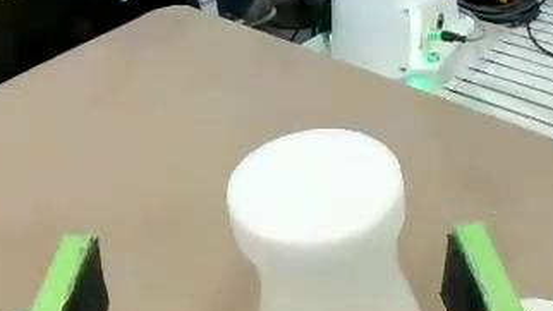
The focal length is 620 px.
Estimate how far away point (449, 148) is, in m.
0.446
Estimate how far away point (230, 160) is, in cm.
48.1
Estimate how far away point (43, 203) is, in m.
0.471
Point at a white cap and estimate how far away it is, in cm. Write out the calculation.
Position in the image: (316, 196)
Opposite edges: (231, 211), (402, 180)
Apparent span = sqrt((402 - 231)^2 + (211 - 180)^2) = 174 px
Real span: about 4.9 cm
Depth = focal length * real span / apparent span = 620 * 4.9 / 174 = 17.5 cm
